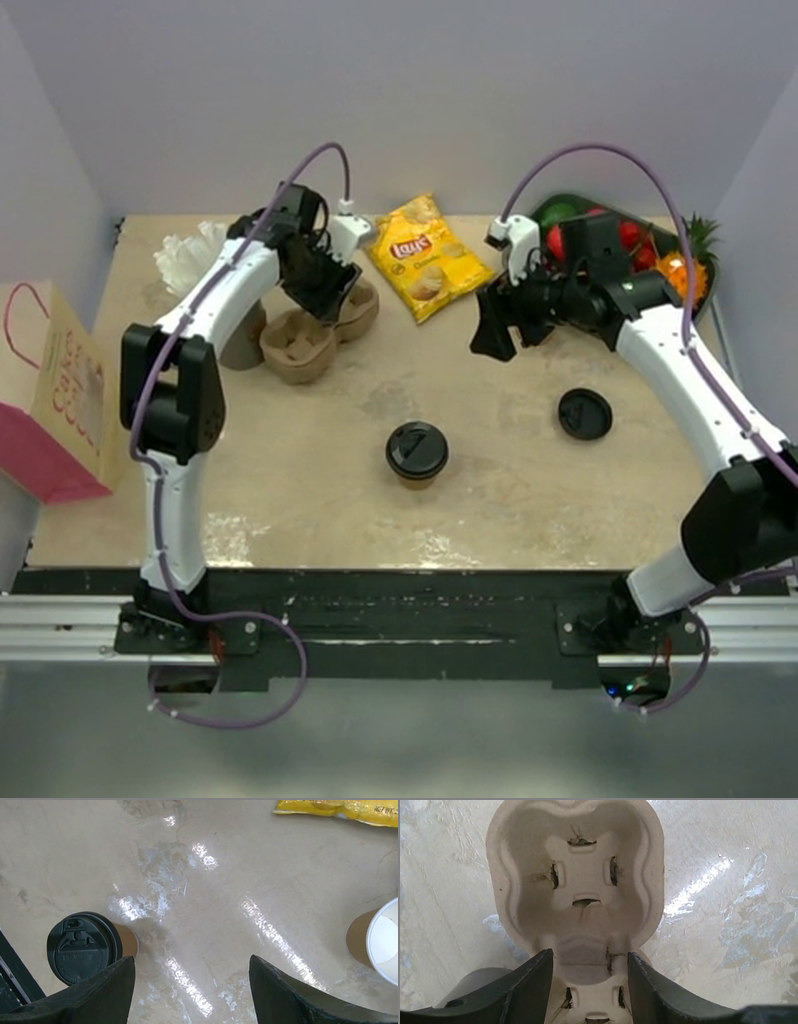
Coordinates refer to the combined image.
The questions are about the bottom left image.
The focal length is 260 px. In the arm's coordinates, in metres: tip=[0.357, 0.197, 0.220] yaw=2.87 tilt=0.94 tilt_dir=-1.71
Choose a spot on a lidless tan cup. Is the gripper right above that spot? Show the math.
Lidless tan cup: pixel (378, 940)
Going straight down, the gripper lands at: (219, 950)
Gap right in the image ≈ 0.193 m
Gap up in the image ≈ 0.013 m
Image right, in the arm's axes = (cos(yaw), sin(yaw)) = (cos(2.87), sin(2.87)) = (-0.963, 0.268)
Image up, in the arm's axes = (-sin(yaw), cos(yaw)) = (-0.268, -0.963)
Move = gap right · image right + gap up · image up = 0.193 · (-0.963, 0.268) + 0.013 · (-0.268, -0.963) = (-0.189, 0.039) m
Target = tip + move = (0.357, 0.197) + (-0.189, 0.039) = (0.168, 0.236) m
Distance to move = √((-0.189)² + 0.039²) = 0.193 m
Lined up (within 0.02 m)? 0.193 ≥ 0.02, so no
